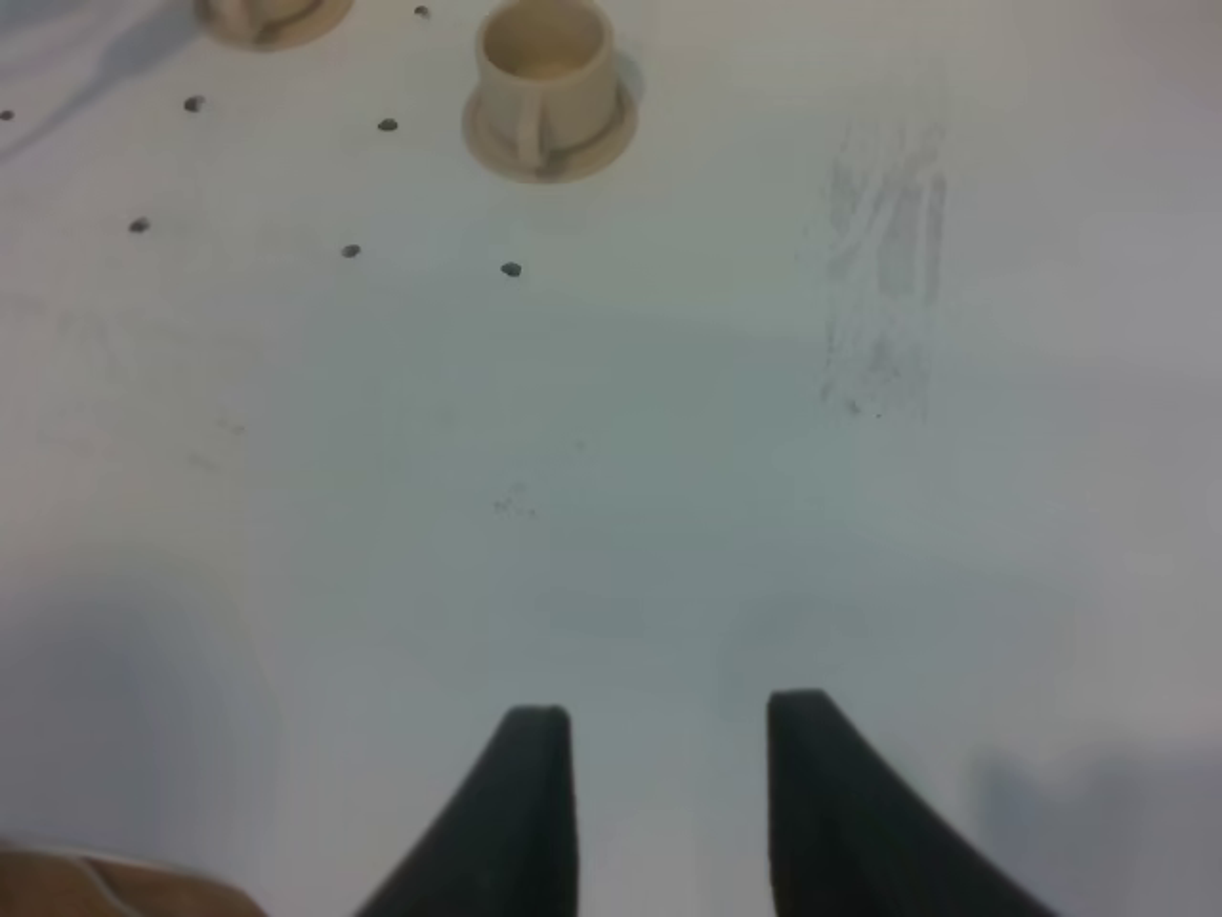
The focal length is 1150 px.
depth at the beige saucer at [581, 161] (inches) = 18.2
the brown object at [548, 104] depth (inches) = 17.1
